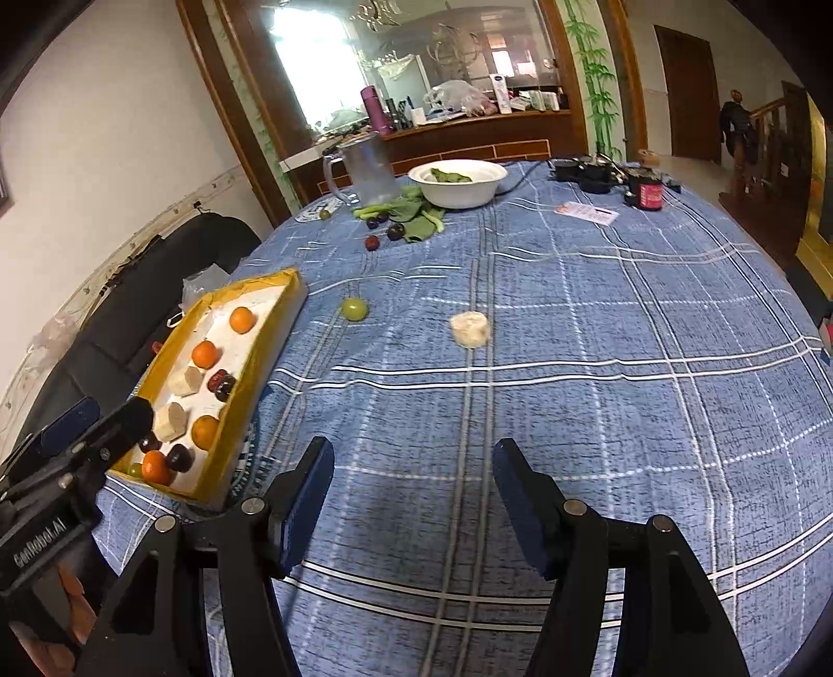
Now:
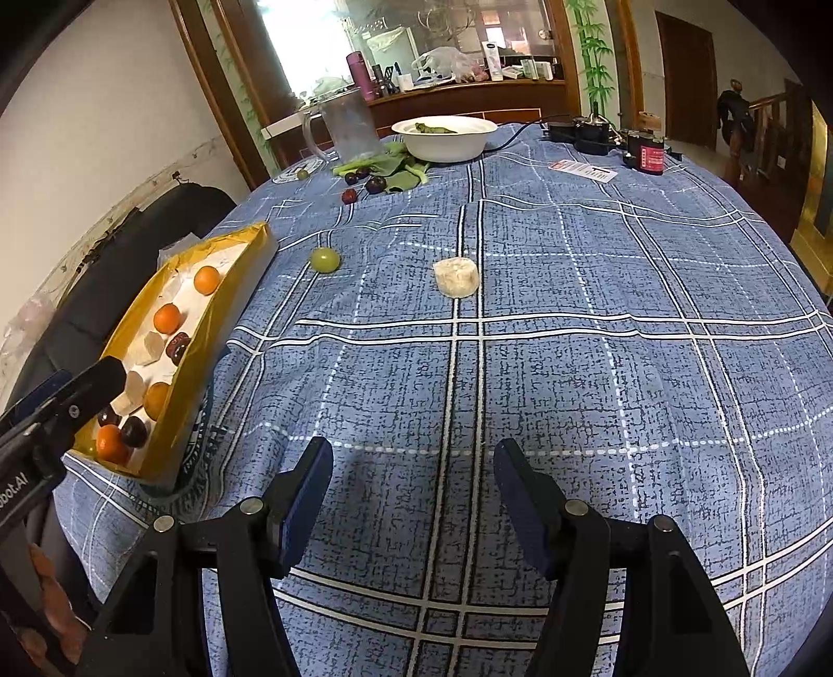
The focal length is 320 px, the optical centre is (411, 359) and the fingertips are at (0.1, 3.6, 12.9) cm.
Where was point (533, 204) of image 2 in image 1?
[539, 254]
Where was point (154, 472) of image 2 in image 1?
[207, 496]
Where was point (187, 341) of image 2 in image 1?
[230, 379]
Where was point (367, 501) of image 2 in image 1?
[399, 518]
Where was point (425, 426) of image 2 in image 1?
[445, 457]
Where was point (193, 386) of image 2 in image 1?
[239, 420]
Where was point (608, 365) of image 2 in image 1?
[595, 406]
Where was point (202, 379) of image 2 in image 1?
[246, 414]
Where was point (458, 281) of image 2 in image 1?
[472, 334]
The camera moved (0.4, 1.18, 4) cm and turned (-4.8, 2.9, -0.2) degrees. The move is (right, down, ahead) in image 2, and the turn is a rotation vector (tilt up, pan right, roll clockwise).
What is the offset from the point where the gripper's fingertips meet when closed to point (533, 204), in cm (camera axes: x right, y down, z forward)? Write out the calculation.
In image 1: (539, 254)
Lens distortion: too large to triangulate
Depth by eye ≈ 26.6 cm
Right of the camera ≈ 11.8 cm
Down from the camera ≈ -14.9 cm
Offset = (right, down, depth) - fingertips = (11.8, -14.9, 26.6) - (0.1, 3.6, 12.9) = (11.7, -18.5, 13.7) cm
Between the fingers? no
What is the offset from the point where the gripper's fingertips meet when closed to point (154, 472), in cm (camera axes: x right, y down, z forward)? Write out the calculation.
In image 1: (207, 496)
Lens distortion: too large to triangulate
Depth by eye ≈ 14.6 cm
Right of the camera ≈ -16.4 cm
Down from the camera ≈ 7.2 cm
Offset = (right, down, depth) - fingertips = (-16.4, 7.2, 14.6) - (0.1, 3.6, 12.9) = (-16.5, 3.6, 1.7) cm
Between the fingers? no
